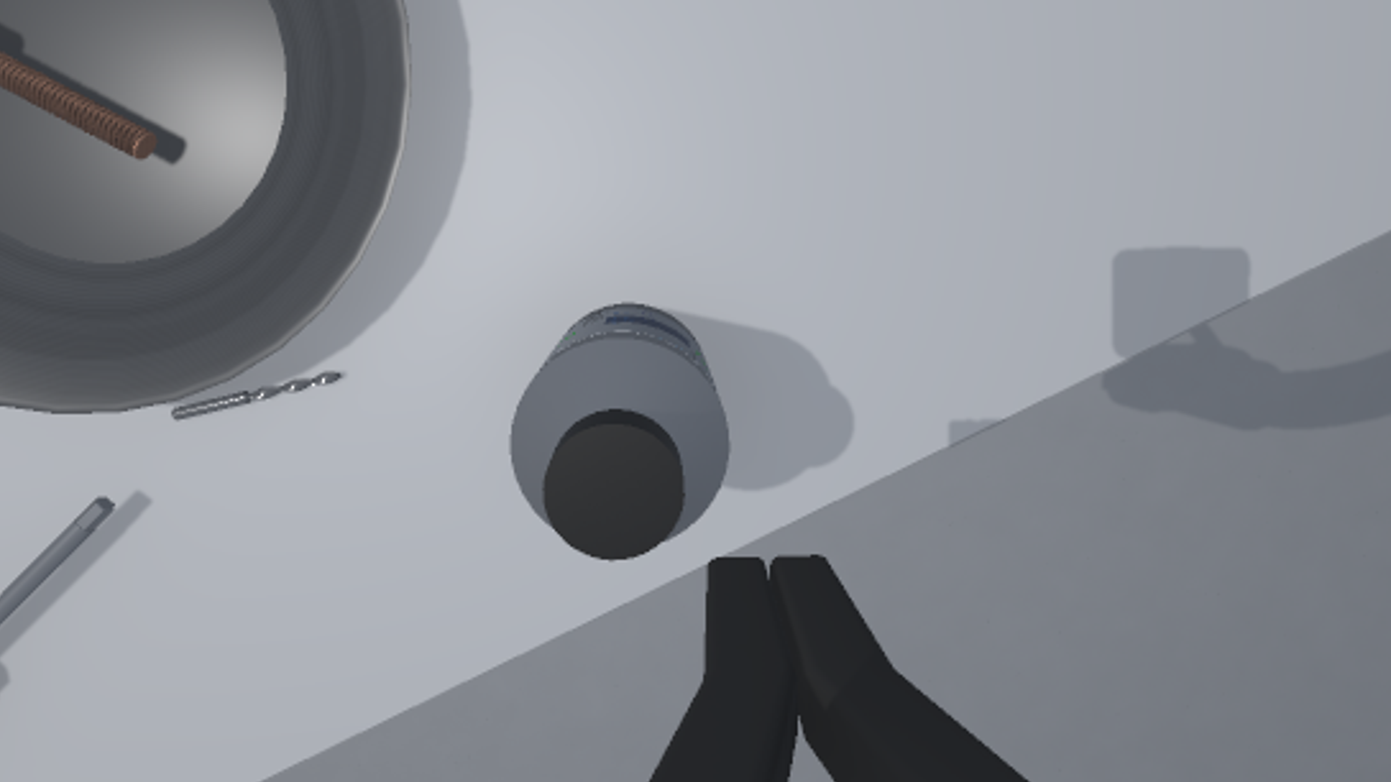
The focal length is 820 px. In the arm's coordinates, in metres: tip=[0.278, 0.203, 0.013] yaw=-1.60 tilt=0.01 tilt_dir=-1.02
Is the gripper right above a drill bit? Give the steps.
Drill bit: pixel (246, 397)
Going straight down, the gripper lands at: (721, 436)
Gap right in the picture ~ -0.155 m
Gap up in the picture ~ -0.004 m
Picture right, in the arm's axes = (cos(yaw), sin(yaw)) = (cos(-1.60), sin(-1.60)) = (-0.029, -1.000)
Picture up, in the arm's axes = (-sin(yaw), cos(yaw)) = (1.000, -0.029)
Move = gap right * picture right + gap up * picture up = -0.155 * (-0.029, -1.000) + (-0.004) * (1.000, -0.029) = (0.000, 0.155) m
Target = tip + move = (0.278, 0.203) + (0.000, 0.155) = (0.278, 0.358) m
Length of the move = sqrt(0.000**2 + 0.155**2) = 0.155 m
Lined up (within 0.02 m)? 0.155 >= 0.02, so no
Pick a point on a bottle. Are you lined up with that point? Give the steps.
Bottle: pixel (620, 435)
Going straight down, the gripper lands at: (721, 436)
Gap right in the picture ~ -0.023 m
Gap up in the picture ~ 0.009 m
Picture right, in the arm's axes = (cos(yaw), sin(yaw)) = (cos(-1.60), sin(-1.60)) = (-0.029, -1.000)
Picture up, in the arm's axes = (-sin(yaw), cos(yaw)) = (1.000, -0.029)
Move = gap right * picture right + gap up * picture up = -0.023 * (-0.029, -1.000) + 0.009 * (1.000, -0.029) = (0.010, 0.023) m
Target = tip + move = (0.278, 0.203) + (0.010, 0.023) = (0.288, 0.226) m
Length of the move = sqrt(0.010**2 + 0.023**2) = 0.025 m
Lined up (within 0.02 m)? 0.025 >= 0.02, so no
